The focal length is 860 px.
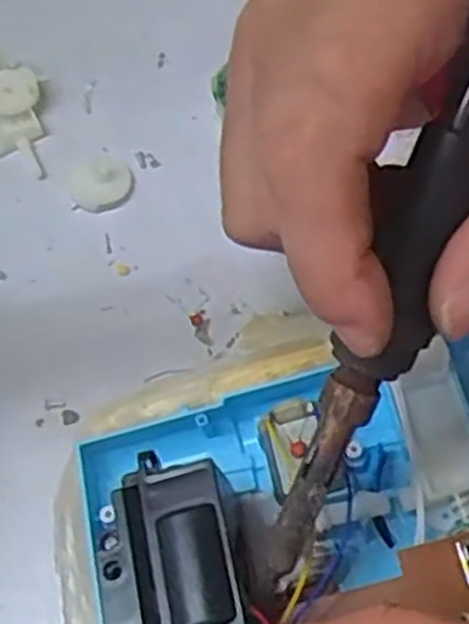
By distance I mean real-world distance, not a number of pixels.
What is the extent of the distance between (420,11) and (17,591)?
8.13 inches

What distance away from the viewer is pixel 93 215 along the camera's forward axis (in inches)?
12.92

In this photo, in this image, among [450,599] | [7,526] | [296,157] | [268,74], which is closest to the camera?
[296,157]

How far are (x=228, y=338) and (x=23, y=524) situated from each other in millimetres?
91

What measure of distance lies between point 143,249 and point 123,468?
0.331 ft

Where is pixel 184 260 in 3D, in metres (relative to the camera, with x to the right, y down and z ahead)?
(-0.018, -0.019, 0.316)

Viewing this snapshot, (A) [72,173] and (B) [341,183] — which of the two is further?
(A) [72,173]

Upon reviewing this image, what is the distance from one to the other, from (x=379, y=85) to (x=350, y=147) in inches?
0.50

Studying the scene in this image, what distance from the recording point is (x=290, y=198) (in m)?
0.157

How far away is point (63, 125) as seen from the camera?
35.0cm

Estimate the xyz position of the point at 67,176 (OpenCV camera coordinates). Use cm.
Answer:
(-6.4, -5.2, 33.8)

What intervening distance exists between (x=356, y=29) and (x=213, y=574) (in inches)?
4.76

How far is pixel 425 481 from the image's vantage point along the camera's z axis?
0.224 meters

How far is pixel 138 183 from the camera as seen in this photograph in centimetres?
33.2

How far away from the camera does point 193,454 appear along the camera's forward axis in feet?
0.808

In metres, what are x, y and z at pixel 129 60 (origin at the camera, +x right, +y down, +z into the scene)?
(-0.043, -0.103, 0.359)

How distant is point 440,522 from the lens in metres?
0.228

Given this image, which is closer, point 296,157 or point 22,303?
point 296,157

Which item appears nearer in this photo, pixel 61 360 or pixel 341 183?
pixel 341 183

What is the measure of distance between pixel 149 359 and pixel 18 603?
8.8 centimetres

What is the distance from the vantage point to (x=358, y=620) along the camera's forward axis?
187 mm

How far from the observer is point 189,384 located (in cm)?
24.9

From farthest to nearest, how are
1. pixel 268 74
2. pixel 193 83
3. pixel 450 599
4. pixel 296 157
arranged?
pixel 193 83
pixel 450 599
pixel 268 74
pixel 296 157
